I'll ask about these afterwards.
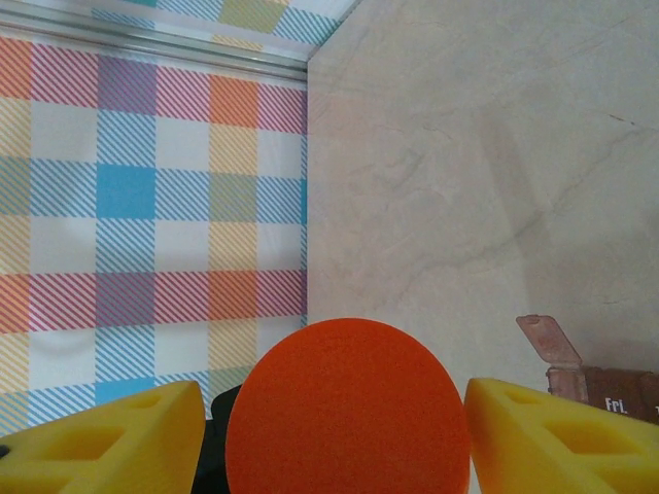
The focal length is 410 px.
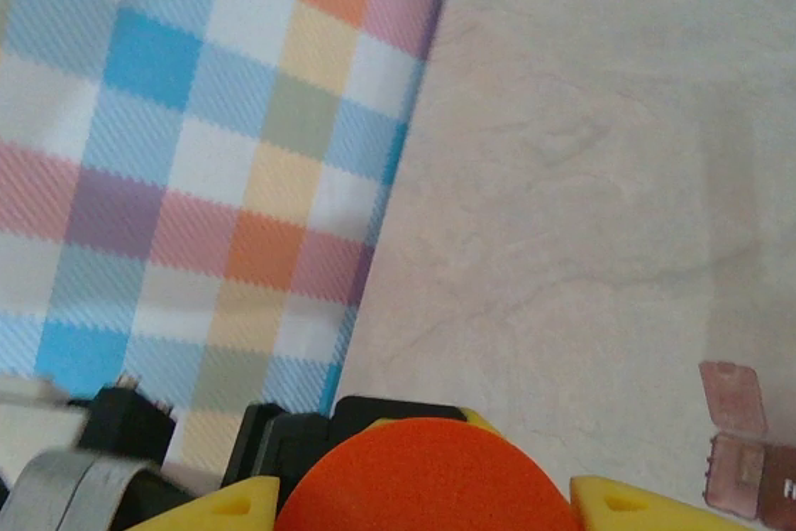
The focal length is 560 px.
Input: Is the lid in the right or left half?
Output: right
